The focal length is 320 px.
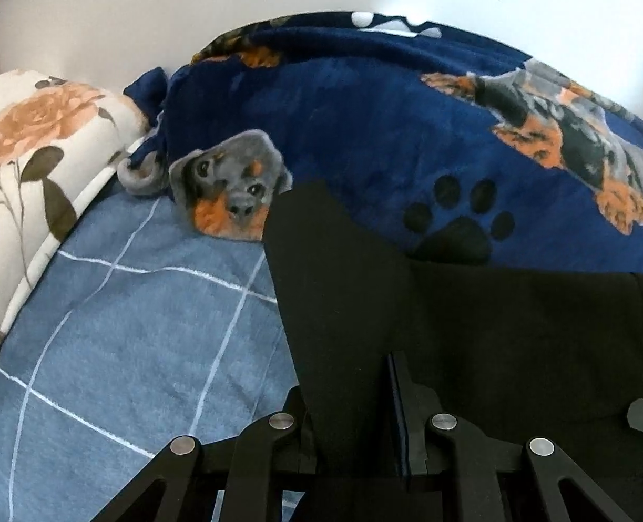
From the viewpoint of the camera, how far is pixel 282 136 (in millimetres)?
208

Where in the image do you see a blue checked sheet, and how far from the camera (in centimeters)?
(123, 339), 18.2 centimeters

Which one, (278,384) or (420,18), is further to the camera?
(420,18)

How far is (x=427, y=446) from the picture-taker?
0.248 feet

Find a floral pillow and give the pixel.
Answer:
(18, 155)

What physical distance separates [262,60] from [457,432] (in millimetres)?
322

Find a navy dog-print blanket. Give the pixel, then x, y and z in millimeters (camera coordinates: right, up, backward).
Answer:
(386,129), at (40, 87, -197)

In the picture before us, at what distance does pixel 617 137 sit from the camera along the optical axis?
8.09 inches

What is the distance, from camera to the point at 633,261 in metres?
0.184

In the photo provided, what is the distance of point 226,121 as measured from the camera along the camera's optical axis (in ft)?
0.792

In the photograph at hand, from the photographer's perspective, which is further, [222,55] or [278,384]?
[222,55]

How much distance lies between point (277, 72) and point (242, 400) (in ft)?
0.829

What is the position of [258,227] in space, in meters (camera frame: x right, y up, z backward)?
(-0.046, 0.024, -0.234)

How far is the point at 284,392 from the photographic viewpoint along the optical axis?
172 millimetres

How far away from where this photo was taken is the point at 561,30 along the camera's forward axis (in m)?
0.211

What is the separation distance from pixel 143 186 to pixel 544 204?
330 mm

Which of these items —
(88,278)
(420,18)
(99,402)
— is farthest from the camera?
(420,18)

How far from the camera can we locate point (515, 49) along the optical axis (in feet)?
0.783

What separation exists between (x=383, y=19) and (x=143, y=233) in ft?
0.976

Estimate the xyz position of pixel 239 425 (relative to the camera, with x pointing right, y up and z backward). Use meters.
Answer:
(-0.047, -0.089, -0.157)
